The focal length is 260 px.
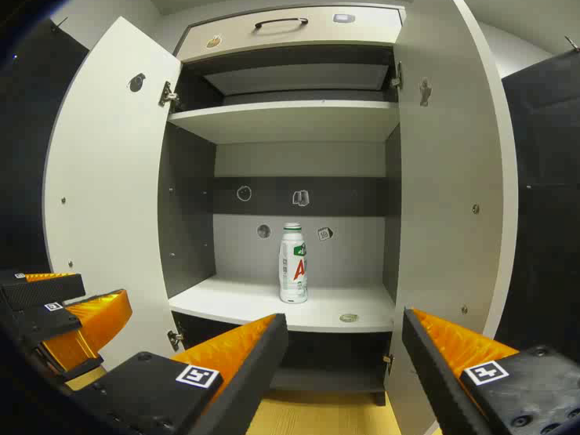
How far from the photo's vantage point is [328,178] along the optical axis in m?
0.667

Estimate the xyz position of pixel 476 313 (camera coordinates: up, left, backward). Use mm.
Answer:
(-91, -142, -144)

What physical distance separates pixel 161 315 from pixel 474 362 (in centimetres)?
54.3

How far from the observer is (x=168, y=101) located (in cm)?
43.2

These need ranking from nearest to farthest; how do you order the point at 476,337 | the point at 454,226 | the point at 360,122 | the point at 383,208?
the point at 476,337
the point at 454,226
the point at 360,122
the point at 383,208

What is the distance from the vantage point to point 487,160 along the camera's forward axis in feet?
0.452

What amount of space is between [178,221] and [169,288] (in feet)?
0.567

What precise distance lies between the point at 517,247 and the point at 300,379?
98.5 centimetres

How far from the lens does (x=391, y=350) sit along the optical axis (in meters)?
0.404

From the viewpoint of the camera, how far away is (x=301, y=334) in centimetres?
73.5

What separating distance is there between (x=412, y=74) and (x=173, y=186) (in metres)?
0.524

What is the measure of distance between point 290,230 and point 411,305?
32.6 cm

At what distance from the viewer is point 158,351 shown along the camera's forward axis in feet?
1.324

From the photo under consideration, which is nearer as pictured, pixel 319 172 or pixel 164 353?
pixel 164 353

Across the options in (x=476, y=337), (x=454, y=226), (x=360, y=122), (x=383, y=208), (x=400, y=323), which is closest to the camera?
(x=476, y=337)

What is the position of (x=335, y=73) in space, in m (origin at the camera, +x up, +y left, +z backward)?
(0.400, -0.096, -0.513)

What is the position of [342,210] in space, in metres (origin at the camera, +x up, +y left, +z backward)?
(0.021, -0.140, -0.667)

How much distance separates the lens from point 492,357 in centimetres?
6.2

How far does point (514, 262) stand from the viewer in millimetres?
717

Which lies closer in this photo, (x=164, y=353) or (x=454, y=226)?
(x=454, y=226)

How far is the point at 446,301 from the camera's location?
0.669 feet

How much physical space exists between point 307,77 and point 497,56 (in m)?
1.449
